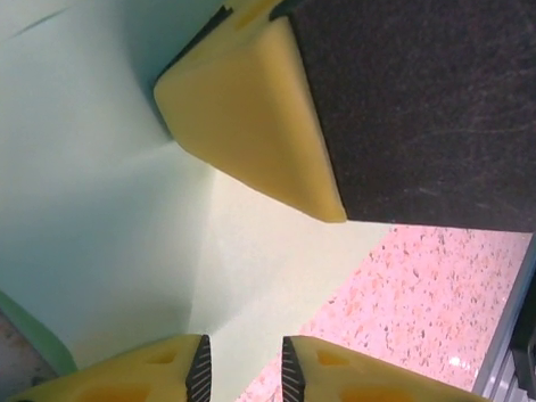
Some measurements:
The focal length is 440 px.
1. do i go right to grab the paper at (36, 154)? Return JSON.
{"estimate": false}
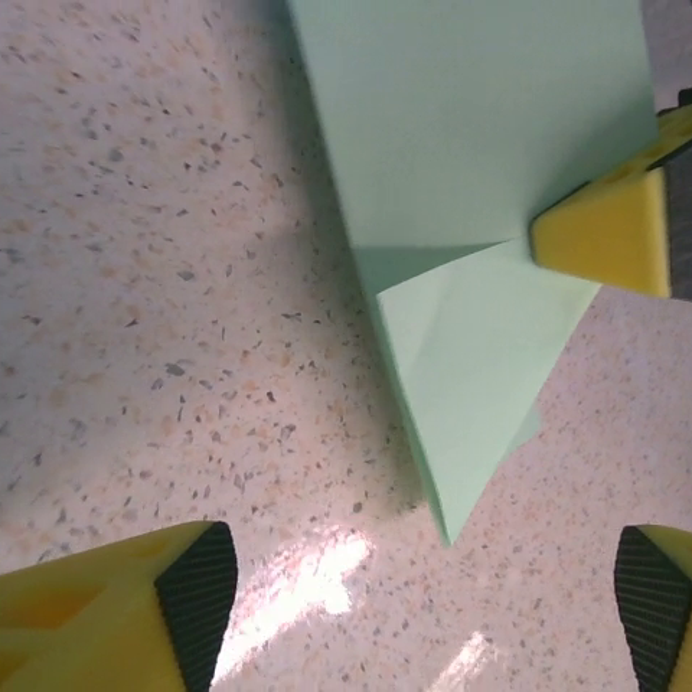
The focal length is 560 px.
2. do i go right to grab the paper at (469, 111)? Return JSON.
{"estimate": true}
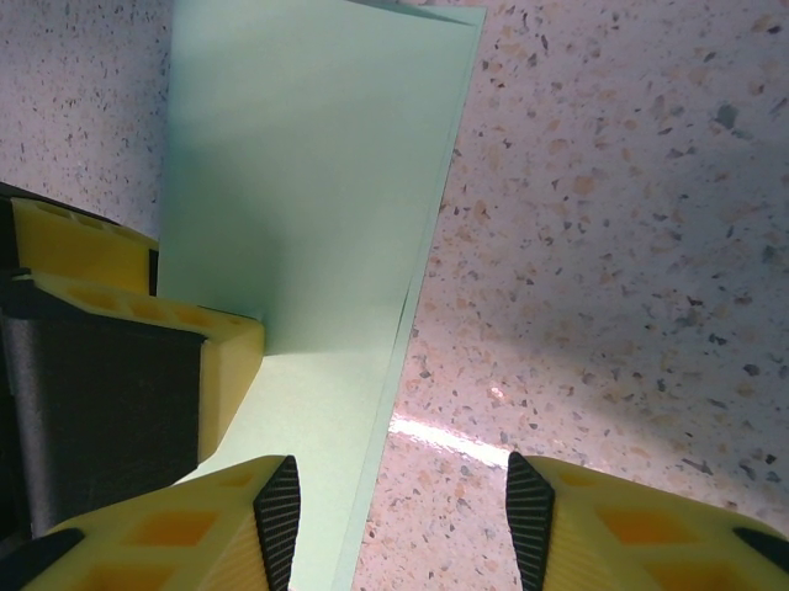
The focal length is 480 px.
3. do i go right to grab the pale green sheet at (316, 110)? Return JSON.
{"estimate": false}
